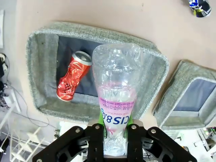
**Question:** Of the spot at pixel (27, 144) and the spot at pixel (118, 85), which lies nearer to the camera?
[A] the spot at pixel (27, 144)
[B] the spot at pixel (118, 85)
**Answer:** B

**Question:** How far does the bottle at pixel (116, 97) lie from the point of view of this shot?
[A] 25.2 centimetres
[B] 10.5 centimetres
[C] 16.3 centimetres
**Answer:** B

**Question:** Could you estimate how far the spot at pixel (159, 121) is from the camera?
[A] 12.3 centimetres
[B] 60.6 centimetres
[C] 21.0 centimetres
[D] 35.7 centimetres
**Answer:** D

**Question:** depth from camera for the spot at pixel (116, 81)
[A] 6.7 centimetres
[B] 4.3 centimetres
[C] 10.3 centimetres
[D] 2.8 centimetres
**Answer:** C

